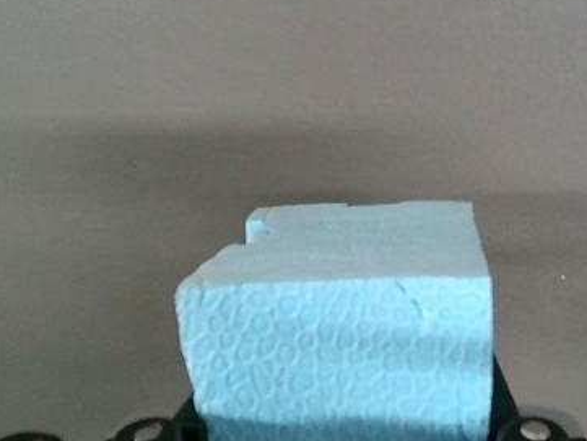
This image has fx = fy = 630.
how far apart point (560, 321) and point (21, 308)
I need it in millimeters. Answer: My estimate is 241 mm.
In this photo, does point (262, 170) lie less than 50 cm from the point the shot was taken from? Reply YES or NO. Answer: YES
